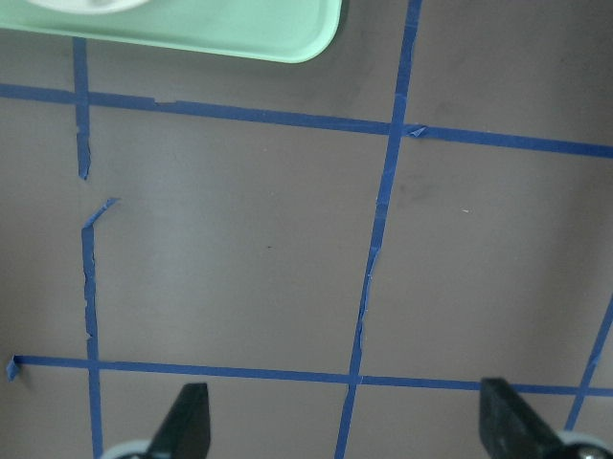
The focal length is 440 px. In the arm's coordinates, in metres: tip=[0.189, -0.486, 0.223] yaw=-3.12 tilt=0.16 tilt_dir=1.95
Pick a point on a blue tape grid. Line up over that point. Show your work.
Blue tape grid: at (81, 98)
Going straight down, the gripper lands at: (308, 232)
Gap right in the picture ≈ -0.170 m
Gap up in the picture ≈ 0.115 m
Picture right, in the arm's axes = (cos(yaw), sin(yaw)) = (cos(-3.12), sin(-3.12)) = (-1.000, -0.022)
Picture up, in the arm's axes = (-sin(yaw), cos(yaw)) = (0.022, -1.000)
Move = gap right × picture right + gap up × picture up = -0.170 × (-1.000, -0.022) + 0.115 × (0.022, -1.000) = (0.173, -0.111) m
Goal = tip + move = (0.189, -0.486) + (0.173, -0.111) = (0.362, -0.597) m
Length of the move = √(0.173² + (-0.111)²) = 0.206 m
Lined up already (within 0.02 m)? 0.206 ≥ 0.02, so no
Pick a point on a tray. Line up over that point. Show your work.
Tray: at (282, 31)
Going straight down, the gripper lands at: (308, 232)
Gap right in the picture ≈ -0.017 m
Gap up in the picture ≈ 0.158 m
Picture right, in the arm's axes = (cos(yaw), sin(yaw)) = (cos(-3.12), sin(-3.12)) = (-1.000, -0.022)
Picture up, in the arm's axes = (-sin(yaw), cos(yaw)) = (0.022, -1.000)
Move = gap right × picture right + gap up × picture up = -0.017 × (-1.000, -0.022) + 0.158 × (0.022, -1.000) = (0.020, -0.158) m
Goal = tip + move = (0.189, -0.486) + (0.020, -0.158) = (0.209, -0.644) m
Length of the move = √(0.020² + (-0.158)²) = 0.159 m
Lined up already (within 0.02 m)? 0.159 ≥ 0.02, so no
